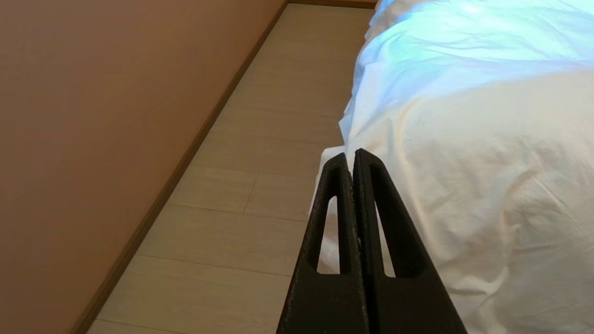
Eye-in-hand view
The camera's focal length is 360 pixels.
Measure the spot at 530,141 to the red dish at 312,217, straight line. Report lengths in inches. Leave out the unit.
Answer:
not in frame
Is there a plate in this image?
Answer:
no
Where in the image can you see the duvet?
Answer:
520,170
